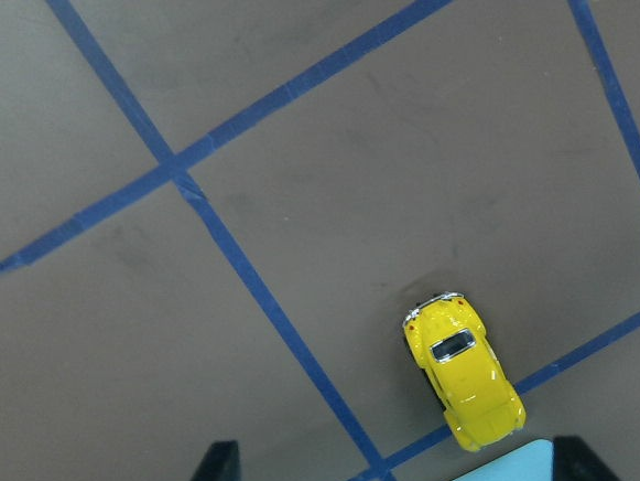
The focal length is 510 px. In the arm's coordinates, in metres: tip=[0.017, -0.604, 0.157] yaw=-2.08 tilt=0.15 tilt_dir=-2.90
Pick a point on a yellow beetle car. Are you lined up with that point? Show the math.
Yellow beetle car: at (444, 330)
Where the gripper would land: (346, 302)
Offset right in the picture ≈ 0.054 m
Offset up in the picture ≈ -0.012 m
Picture right, in the arm's axes = (cos(yaw), sin(yaw)) = (cos(-2.08), sin(-2.08)) = (-0.487, -0.873)
Picture up, in the arm's axes = (-sin(yaw), cos(yaw)) = (0.873, -0.487)
Move = offset right × picture right + offset up × picture up = 0.054 × (-0.487, -0.873) + (-0.012) × (0.873, -0.487) = (-0.037, -0.041) m
Goal = tip + move = (0.017, -0.604) + (-0.037, -0.041) = (-0.020, -0.645) m
Distance to move = √((-0.037)² + (-0.041)²) = 0.055 m
Lined up (within 0.02 m)? 0.055 ≥ 0.02, so no
